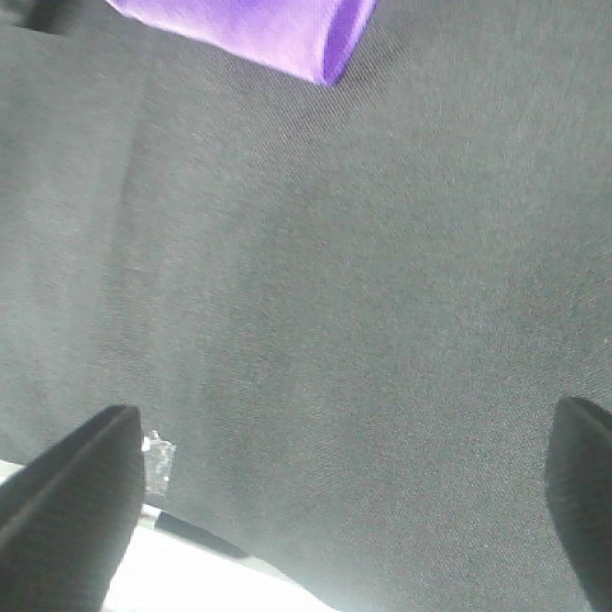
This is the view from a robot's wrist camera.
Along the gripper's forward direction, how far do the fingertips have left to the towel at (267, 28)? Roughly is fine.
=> Approx. 26 centimeters.
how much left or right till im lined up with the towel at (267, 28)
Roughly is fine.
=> Approximately 3 centimeters to the left.
